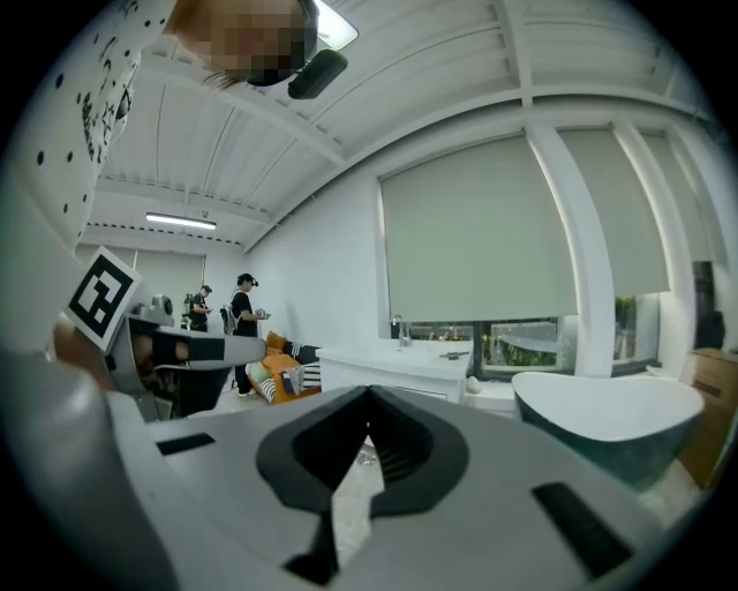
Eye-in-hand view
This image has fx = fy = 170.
A string stretched from the spot at pixel 406,256 to the spot at pixel 337,299 would measure 53.4 cm.
Comparing how far the spot at pixel 441,381 and the spot at pixel 457,217 are from the camera, the farther is the spot at pixel 457,217.
The depth at the spot at pixel 301,270 is 136.1 cm.
